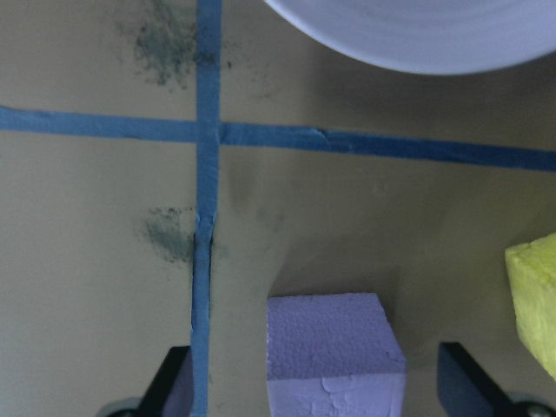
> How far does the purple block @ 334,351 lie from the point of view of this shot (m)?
Maybe 0.173 m.
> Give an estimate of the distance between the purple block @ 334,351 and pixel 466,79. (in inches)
Estimated: 5.2 in.
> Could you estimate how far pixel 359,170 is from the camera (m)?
Approximately 0.190 m.
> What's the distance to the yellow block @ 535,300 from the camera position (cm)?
I'd estimate 19.0 cm.
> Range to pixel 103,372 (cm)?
It's roughly 23.2 cm from the lens.
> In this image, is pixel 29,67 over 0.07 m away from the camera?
Yes.
